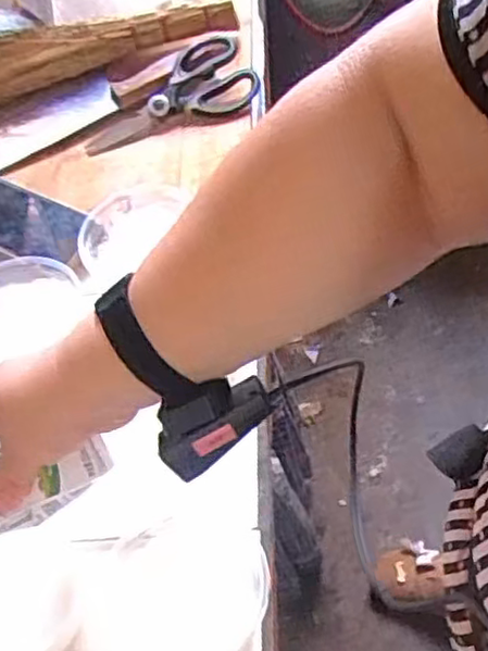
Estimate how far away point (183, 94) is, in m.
0.81
